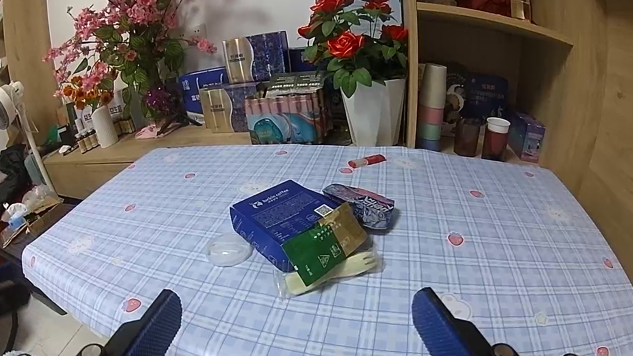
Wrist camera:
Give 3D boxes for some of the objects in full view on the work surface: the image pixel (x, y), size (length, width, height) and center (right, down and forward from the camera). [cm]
plastic cutlery packet: [288, 285]; [14.1, 4.2, 2.2]; [2.0, 11.2, 34.0] cm

